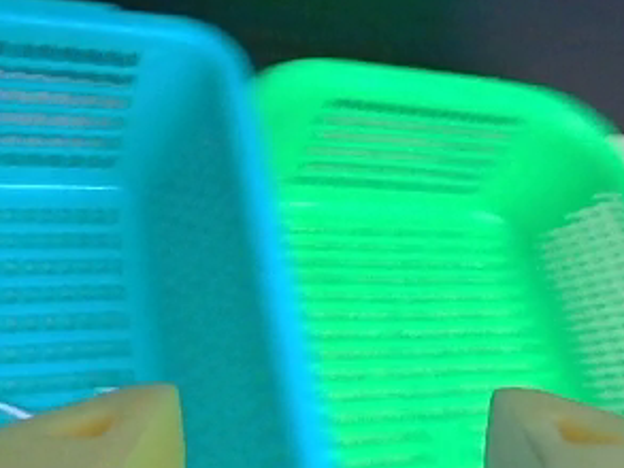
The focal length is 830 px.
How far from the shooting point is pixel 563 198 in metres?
0.532

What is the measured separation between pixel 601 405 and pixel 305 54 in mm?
279

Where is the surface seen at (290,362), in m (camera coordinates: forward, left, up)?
(0.332, 0.008, -0.049)

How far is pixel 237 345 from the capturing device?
36.2 centimetres

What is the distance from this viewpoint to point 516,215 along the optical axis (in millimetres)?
556

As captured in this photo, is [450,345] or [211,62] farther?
[450,345]

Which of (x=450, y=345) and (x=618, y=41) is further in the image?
(x=618, y=41)

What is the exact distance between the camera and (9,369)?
1.294ft

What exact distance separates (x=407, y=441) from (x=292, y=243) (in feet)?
0.416

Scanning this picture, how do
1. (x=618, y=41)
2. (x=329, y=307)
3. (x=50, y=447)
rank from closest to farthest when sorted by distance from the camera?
(x=50, y=447), (x=329, y=307), (x=618, y=41)

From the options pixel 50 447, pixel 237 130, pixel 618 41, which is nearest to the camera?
pixel 50 447

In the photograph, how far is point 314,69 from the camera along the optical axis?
0.444 meters

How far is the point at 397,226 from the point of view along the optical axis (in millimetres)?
533

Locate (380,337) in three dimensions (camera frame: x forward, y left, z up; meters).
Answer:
(0.486, -0.039, -0.058)

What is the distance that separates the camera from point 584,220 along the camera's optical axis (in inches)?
20.54

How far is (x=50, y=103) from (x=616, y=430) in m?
0.378

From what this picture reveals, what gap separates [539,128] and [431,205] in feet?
0.282

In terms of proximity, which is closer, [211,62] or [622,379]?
[211,62]

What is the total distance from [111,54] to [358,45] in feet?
0.624

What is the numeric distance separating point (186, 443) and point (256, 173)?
0.126 metres

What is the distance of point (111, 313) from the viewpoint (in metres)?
0.427

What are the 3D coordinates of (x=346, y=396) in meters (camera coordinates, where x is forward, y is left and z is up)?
(0.457, -0.018, -0.085)

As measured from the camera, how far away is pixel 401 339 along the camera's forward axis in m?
0.491
